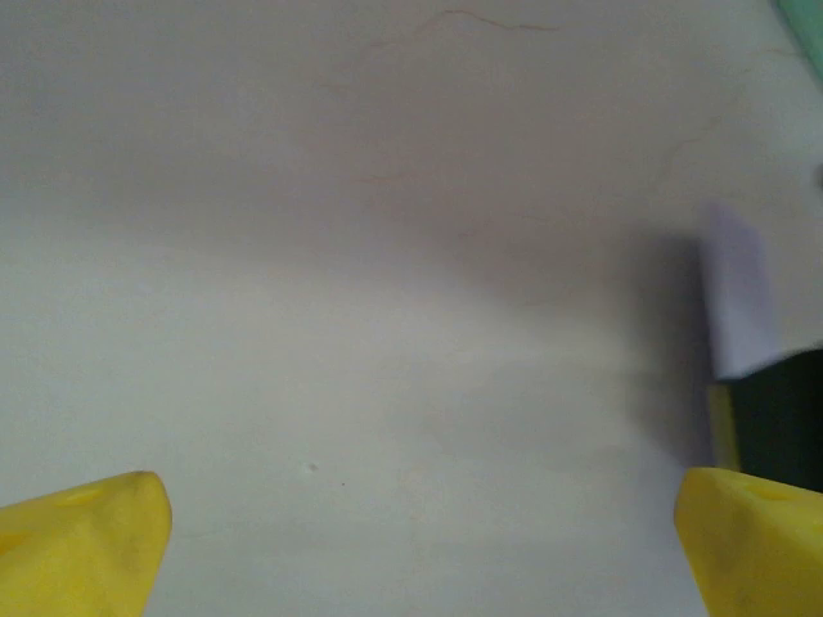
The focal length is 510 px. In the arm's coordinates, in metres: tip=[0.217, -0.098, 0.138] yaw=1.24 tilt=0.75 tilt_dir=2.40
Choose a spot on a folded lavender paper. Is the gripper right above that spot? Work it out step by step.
Folded lavender paper: pixel (740, 302)
Spot straight below the gripper: (316, 457)
Offset right in the image ≈ 0.249 m
Offset up in the image ≈ 0.081 m
Image right, in the arm's axes = (cos(yaw), sin(yaw)) = (cos(1.24), sin(1.24)) = (0.325, 0.946)
Image up, in the arm's axes = (-sin(yaw), cos(yaw)) = (-0.946, 0.325)
Move = offset right × image right + offset up × image up = 0.249 × (0.325, 0.946) + 0.081 × (-0.946, 0.325) = (0.004, 0.262) m
New position = tip + move = (0.217, -0.098) + (0.004, 0.262) = (0.221, 0.164) m
Length of the move = √(0.004² + 0.262²) = 0.262 m
Lined up (within 0.02 m)? 0.262 ≥ 0.02, so no
